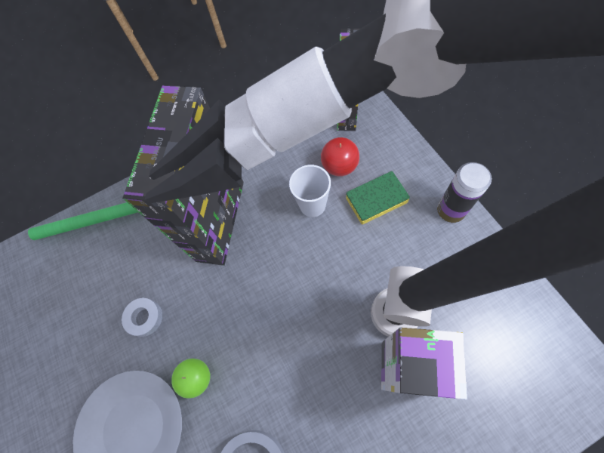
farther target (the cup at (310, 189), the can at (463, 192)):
the cup
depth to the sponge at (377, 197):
28.4 in
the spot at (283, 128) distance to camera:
11.6 in
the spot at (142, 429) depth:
24.5 in
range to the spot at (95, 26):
82.3 in
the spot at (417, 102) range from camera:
68.4 in
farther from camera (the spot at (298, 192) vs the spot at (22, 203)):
the spot at (22, 203)
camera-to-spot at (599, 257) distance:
9.3 in
